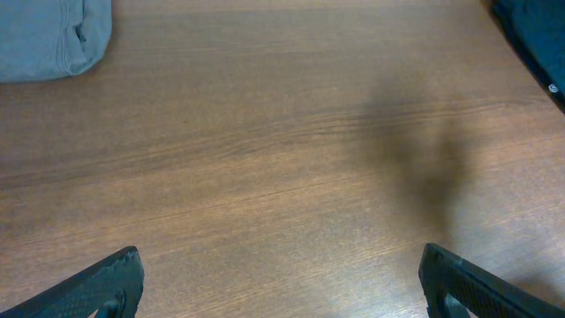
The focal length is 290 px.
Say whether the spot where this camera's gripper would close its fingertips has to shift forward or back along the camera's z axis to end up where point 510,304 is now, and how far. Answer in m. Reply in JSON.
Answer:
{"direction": "back", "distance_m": 0.036}

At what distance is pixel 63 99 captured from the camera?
0.37 metres

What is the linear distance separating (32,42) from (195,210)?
299mm

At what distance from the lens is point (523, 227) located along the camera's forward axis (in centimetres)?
40.8

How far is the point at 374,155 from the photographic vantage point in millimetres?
415

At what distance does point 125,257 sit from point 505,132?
0.59 metres

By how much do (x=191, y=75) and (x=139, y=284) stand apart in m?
0.37

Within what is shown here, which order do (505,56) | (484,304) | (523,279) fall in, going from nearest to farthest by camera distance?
(484,304)
(523,279)
(505,56)

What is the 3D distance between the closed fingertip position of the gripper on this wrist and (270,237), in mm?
250

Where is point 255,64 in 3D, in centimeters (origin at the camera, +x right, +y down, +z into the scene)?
(-4.3, -15.0, 44.9)

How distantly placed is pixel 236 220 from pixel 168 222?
0.08 m

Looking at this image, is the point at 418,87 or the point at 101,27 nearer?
the point at 101,27

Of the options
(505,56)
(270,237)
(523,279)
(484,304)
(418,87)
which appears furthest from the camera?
(505,56)

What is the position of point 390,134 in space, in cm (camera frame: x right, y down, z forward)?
(16.4, -3.8, 43.7)

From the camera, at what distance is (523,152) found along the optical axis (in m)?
0.47

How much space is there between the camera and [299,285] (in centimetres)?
32.0

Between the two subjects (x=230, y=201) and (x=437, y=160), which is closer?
(x=230, y=201)

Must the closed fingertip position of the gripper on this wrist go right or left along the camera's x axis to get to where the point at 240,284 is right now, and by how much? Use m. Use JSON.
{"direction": "left", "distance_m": 0.045}

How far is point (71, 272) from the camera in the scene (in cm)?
28.6

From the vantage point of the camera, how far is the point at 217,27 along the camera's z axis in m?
0.47

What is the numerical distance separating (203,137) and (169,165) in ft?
0.19

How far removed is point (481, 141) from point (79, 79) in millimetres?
611

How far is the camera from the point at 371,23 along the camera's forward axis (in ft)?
1.79

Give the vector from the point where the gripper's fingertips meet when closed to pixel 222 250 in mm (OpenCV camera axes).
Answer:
(-68, 68, 227)

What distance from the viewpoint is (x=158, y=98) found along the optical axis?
39.1 centimetres

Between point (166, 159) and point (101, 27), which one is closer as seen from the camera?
point (166, 159)

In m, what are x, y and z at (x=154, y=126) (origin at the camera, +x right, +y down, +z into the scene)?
(-0.167, -0.043, 0.373)
